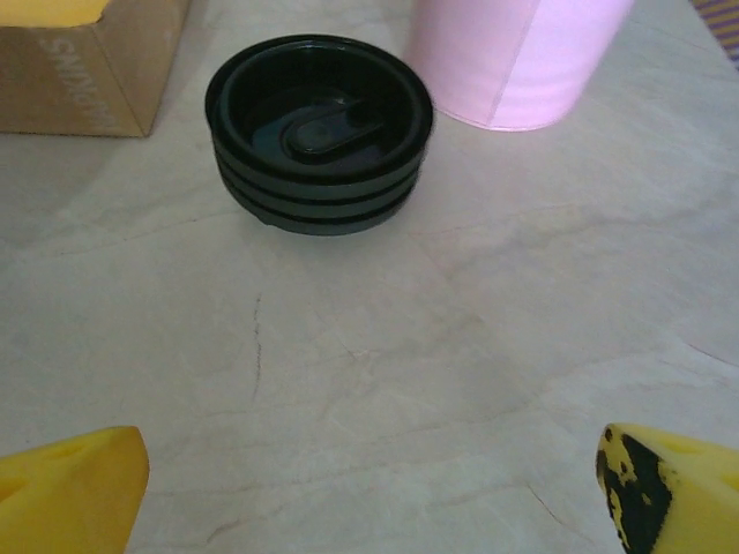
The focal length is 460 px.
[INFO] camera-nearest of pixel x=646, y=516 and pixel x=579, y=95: pixel x=646, y=516
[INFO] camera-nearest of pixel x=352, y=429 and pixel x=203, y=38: pixel x=352, y=429
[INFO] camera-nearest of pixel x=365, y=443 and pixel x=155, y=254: pixel x=365, y=443
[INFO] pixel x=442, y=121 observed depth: 0.243 m
